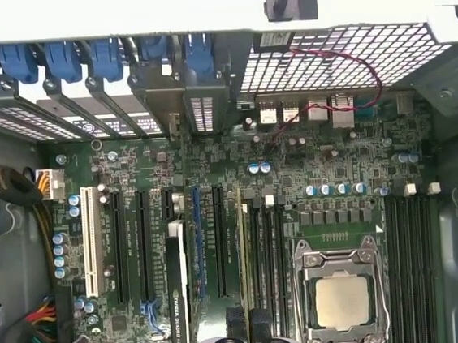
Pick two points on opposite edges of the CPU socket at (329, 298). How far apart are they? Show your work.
Actual size ≈ 7.6 cm
Edges: (294, 301), (384, 295)
Apparent size = sqrt((384 - 294)^2 + (301 - 295)^2) = 90 px
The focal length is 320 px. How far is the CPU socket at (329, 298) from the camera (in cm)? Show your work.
Depth = focal length * actual size / apparent size = 320 * 7.6 / 90 = 27.0 cm
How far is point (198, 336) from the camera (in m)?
0.259
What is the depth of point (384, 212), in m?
0.269
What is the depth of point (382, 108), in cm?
26.4
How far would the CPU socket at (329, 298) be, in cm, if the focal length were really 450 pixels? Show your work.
Depth = focal length * actual size / apparent size = 450 * 7.6 / 90 = 38.0 cm
